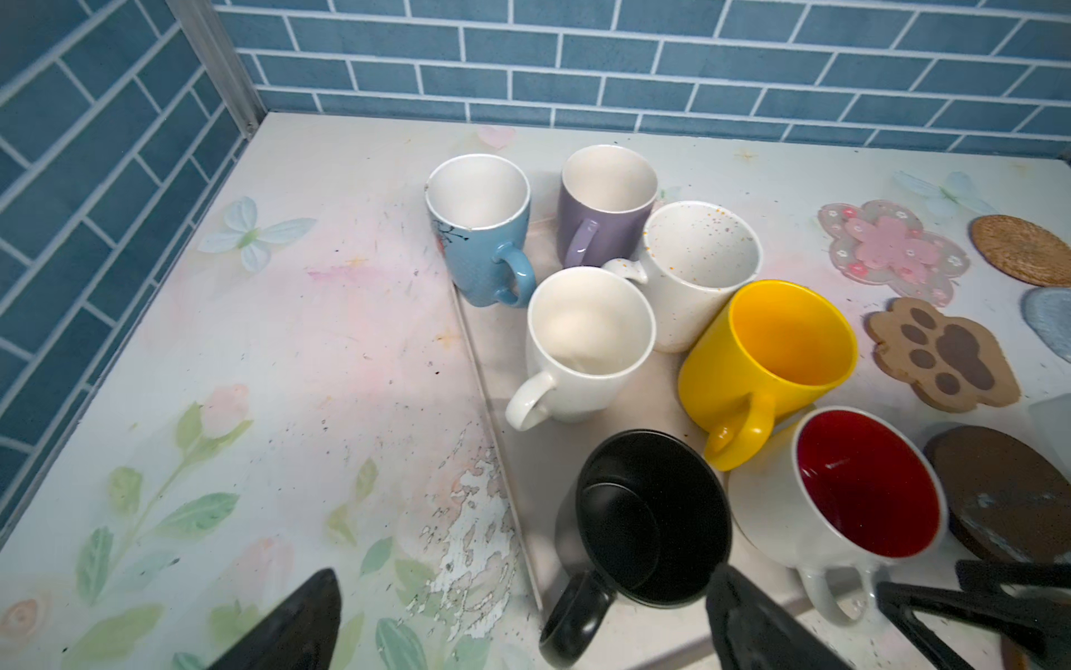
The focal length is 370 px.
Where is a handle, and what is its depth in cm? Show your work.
Location: (522, 406)
Opposite edges: (511, 425), (555, 381)
Span in pixels = √((555 − 511)² + (425 − 381)²) = 62 px
Real span ≈ 3.8 cm
Depth = focal length × real span / span in pixels = 370 × 3.8 / 62 = 22.7 cm
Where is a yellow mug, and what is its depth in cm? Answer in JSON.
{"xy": [775, 352], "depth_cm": 30.1}
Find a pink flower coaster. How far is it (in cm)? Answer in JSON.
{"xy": [883, 249], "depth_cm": 42.9}
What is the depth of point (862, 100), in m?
0.51
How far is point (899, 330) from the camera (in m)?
0.37
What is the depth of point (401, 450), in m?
0.30
